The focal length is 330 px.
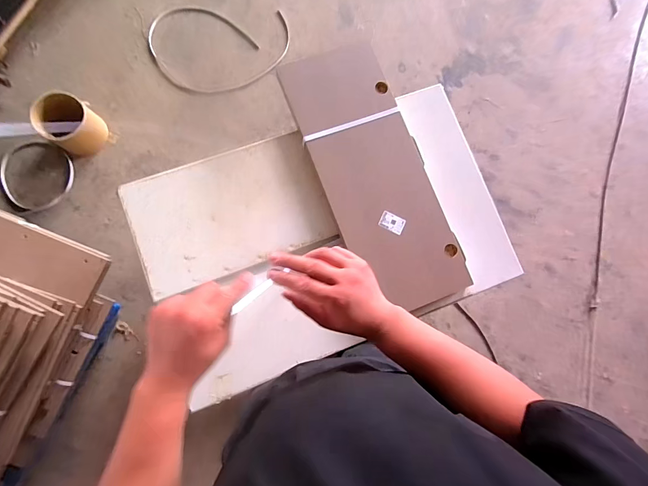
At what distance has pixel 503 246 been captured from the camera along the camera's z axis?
2.915ft

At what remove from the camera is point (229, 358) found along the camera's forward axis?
765mm

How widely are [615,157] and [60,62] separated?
3008 millimetres

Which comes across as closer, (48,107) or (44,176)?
(48,107)

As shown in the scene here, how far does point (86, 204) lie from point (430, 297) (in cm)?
152.2

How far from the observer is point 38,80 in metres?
1.561

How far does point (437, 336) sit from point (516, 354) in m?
1.476

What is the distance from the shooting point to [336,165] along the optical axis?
0.836 meters

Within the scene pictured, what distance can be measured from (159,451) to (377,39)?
2.016 meters

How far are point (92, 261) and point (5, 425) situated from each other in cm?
54.7

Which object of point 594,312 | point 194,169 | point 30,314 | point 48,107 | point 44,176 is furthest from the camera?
point 594,312

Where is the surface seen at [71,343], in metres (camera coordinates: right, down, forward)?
(-0.897, 0.358, 1.167)

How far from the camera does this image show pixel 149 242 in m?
0.782

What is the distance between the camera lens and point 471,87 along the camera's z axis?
1821mm

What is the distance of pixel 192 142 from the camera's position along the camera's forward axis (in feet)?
5.275

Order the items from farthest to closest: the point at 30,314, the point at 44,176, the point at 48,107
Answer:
the point at 44,176 → the point at 48,107 → the point at 30,314

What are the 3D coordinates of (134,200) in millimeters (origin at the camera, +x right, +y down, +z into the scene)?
(-454, -102, 785)

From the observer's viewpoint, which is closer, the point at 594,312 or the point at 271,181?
the point at 271,181

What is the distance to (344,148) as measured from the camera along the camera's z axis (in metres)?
0.842

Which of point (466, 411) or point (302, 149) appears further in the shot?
point (302, 149)

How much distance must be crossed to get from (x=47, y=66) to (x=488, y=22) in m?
2.286

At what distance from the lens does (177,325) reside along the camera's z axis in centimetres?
36.9

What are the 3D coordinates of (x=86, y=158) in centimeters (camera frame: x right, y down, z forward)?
(-108.3, -38.7, 149.6)
